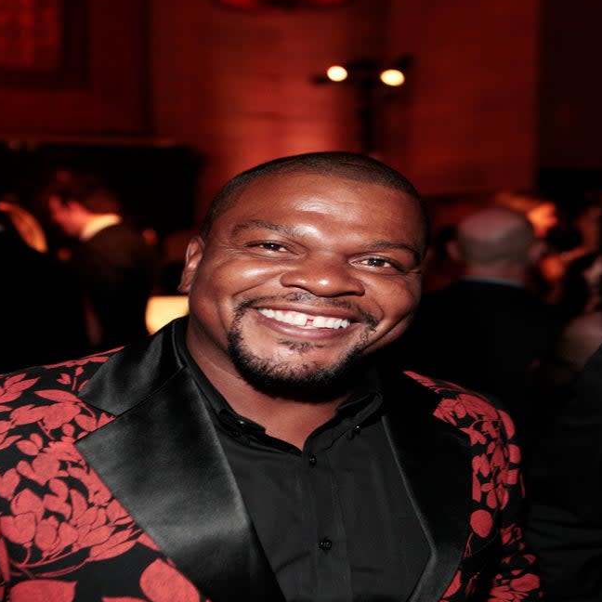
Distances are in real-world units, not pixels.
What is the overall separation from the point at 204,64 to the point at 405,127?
192 centimetres

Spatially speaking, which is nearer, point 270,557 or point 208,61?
point 270,557

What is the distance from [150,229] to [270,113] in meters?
1.82

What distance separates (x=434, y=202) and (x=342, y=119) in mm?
1368

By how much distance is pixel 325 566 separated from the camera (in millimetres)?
1391

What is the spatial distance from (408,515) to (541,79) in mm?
6678

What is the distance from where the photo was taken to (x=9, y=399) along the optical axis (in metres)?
1.39

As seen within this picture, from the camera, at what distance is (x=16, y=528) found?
1.30 meters

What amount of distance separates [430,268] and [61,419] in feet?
16.4

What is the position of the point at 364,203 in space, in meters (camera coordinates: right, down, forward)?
(0.09, -0.14, 1.46)

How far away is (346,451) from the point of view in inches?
60.1

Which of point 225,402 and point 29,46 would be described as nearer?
point 225,402

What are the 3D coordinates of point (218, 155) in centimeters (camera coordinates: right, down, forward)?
(-74, -132, 941)

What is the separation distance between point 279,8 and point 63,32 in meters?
3.07

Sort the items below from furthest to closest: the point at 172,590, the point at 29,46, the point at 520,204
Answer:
1. the point at 29,46
2. the point at 520,204
3. the point at 172,590

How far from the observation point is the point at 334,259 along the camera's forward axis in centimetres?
142

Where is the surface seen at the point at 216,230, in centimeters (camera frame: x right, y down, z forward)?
(-12, -10, 152)

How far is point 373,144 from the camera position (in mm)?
9309

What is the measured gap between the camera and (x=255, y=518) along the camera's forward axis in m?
1.40

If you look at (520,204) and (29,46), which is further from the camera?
(29,46)

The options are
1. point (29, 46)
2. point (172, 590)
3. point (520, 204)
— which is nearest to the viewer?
point (172, 590)

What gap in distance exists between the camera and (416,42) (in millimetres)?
9321

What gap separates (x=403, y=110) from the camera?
9.58 m
